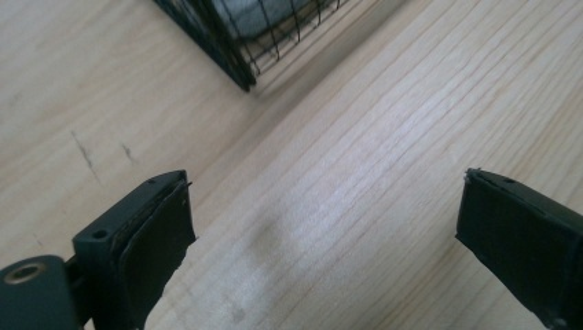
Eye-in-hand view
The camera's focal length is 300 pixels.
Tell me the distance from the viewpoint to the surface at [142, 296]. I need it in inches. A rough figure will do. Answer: roughly 3 inches
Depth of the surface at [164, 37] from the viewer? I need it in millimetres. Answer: roughly 179 millimetres
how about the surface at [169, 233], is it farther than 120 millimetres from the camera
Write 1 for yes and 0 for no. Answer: 0
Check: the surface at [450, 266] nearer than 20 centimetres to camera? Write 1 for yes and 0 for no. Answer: 1
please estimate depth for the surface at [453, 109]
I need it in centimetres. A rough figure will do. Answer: roughly 13 centimetres
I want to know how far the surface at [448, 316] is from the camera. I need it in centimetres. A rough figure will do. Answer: roughly 11 centimetres
